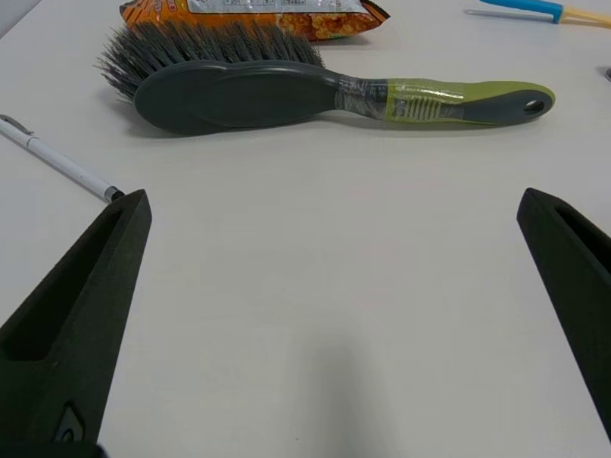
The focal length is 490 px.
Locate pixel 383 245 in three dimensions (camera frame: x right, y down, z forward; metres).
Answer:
(0.039, 0.008, 0.247)

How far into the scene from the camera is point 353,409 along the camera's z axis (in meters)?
0.184

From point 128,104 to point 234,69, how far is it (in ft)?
0.344

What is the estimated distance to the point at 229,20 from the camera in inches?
14.82

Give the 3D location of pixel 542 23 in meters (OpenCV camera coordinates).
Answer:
(0.221, -0.192, 0.453)

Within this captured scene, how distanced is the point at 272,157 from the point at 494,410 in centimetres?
19.0

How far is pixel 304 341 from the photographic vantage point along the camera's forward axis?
8.13 inches

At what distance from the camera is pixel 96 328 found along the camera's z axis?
0.086 m

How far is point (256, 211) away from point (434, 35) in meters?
0.276

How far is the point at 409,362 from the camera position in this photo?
0.198m

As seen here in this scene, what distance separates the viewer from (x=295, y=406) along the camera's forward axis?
0.185m

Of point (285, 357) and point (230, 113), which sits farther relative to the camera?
point (230, 113)

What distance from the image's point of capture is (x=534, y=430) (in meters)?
0.176

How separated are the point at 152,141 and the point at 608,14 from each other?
44.6 cm

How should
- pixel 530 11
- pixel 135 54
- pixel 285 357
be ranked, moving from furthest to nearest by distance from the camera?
1. pixel 530 11
2. pixel 135 54
3. pixel 285 357

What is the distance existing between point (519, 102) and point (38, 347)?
304 mm

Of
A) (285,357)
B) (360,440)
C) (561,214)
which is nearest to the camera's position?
(561,214)

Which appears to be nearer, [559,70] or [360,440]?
[360,440]

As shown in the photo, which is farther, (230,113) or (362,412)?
(230,113)

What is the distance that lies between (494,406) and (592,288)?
0.362ft

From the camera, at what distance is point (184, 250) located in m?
0.247

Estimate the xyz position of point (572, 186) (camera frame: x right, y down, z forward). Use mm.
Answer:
(153, -24, 279)

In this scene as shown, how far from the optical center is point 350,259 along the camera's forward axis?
0.788 ft
